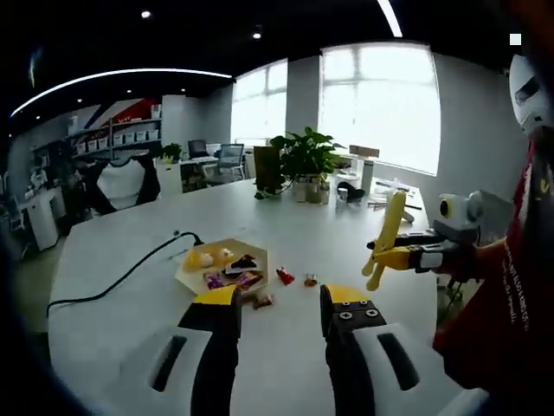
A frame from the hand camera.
**If I'm looking through this camera, how far away is the table near (286, 217)? Roughly is fine.**
~707 mm

**The hexagonal wooden container near (192, 275) from the table near (286, 217), distance? Roughly is fine.**
~431 mm

**Looking at this photo, what's the depth of the potted plant near (304, 160)? Roughly is fine.**
~850 mm

**What's the range from the camera to the hexagonal wooden container near (192, 275)? Roughly is fine.**
~349 mm

**For this image, determine the depth of the spot at (309, 198). Roughly is fine.**
~874 mm

**Compute the depth of the spot at (388, 176) in camera coordinates. Roughly is fine.**
~2041 mm

**How far are the spot at (388, 176) and the potted plant near (304, 160) from each other? Roughly is fine.**
~1738 mm

